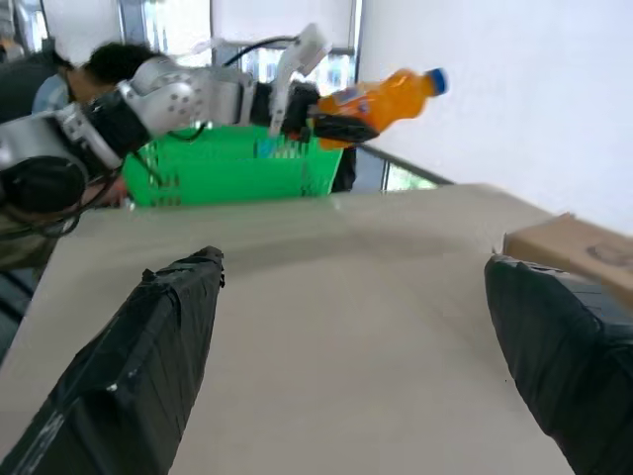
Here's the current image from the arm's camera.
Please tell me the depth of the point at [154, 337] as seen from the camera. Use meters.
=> Its depth is about 0.062m.
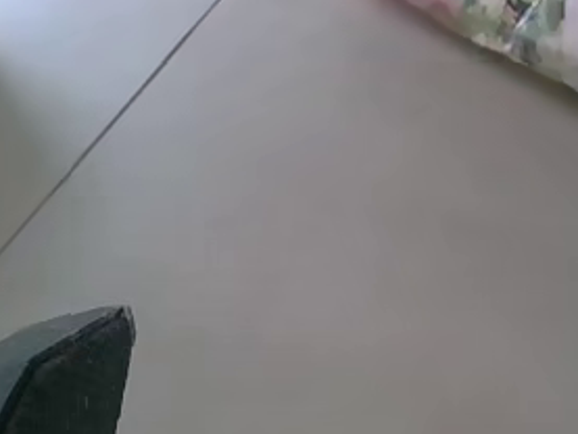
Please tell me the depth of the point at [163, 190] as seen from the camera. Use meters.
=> Its depth is about 0.338m.
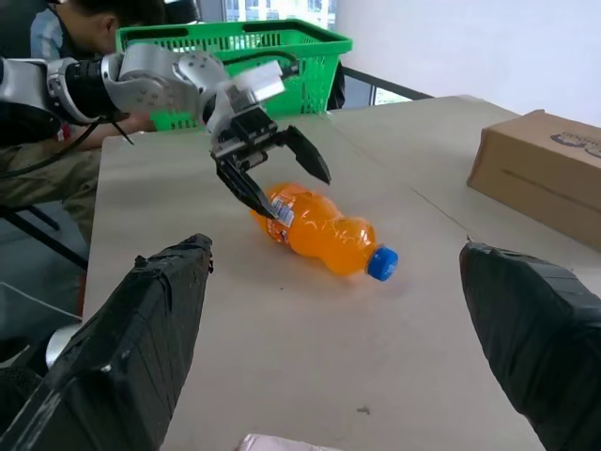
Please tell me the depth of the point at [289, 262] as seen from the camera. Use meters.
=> Its depth is about 0.352m.
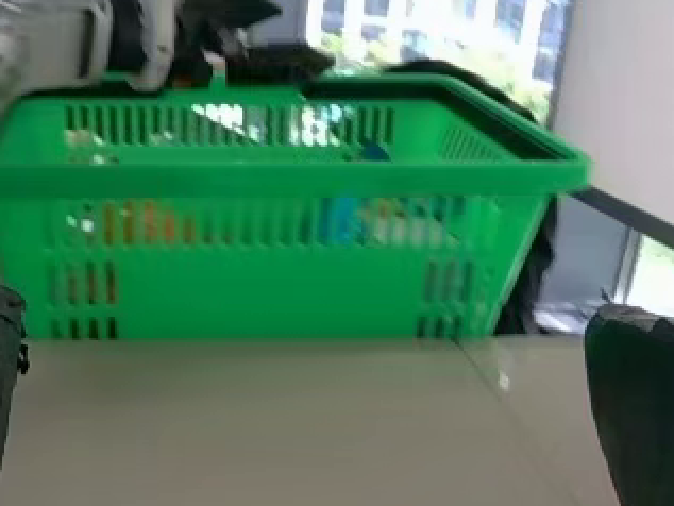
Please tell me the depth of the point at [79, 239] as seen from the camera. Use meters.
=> Its depth is about 0.457m.
